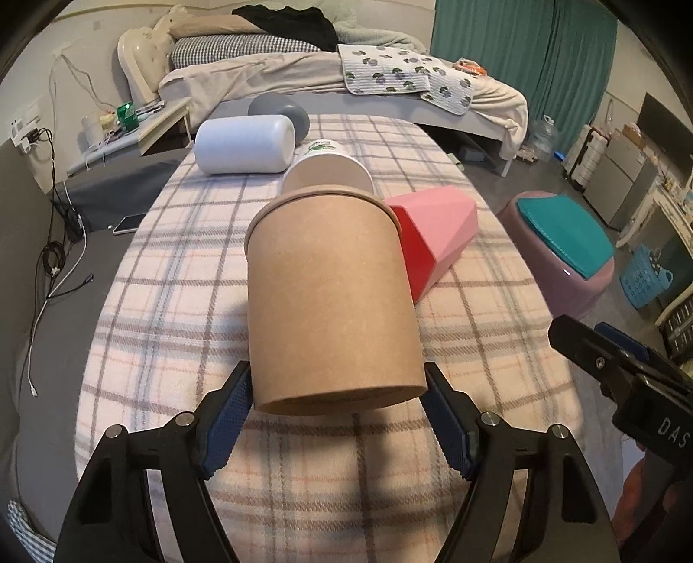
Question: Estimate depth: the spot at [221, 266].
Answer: 7.7 inches

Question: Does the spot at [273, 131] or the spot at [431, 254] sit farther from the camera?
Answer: The spot at [273, 131]

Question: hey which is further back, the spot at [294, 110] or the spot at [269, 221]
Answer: The spot at [294, 110]

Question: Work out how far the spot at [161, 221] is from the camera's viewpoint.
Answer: 8.9 inches

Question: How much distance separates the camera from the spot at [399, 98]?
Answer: 38.4 inches

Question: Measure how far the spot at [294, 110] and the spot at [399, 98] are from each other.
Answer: 41.5 inches

